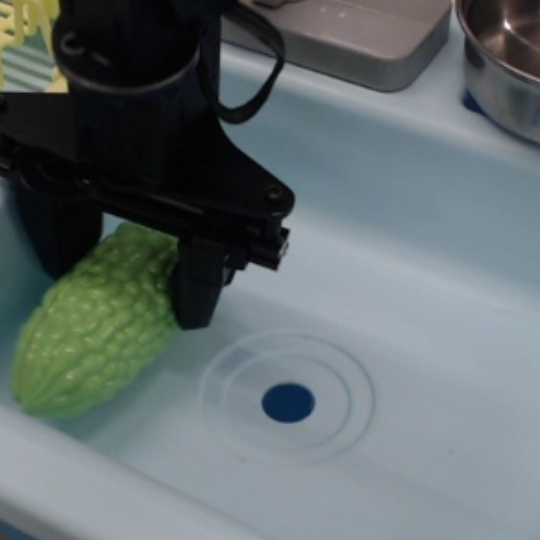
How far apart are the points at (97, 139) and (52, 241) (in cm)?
5.6
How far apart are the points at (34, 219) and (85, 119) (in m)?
0.055
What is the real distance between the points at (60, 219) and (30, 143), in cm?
2.8
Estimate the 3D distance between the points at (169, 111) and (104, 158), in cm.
2.7
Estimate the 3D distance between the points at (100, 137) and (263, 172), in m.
0.049
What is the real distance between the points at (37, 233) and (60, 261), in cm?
1.5
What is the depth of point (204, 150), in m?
0.339
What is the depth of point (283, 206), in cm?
32.8
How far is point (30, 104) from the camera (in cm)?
34.6
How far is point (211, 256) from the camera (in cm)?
34.0
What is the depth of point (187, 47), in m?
0.300
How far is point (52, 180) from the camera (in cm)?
35.2
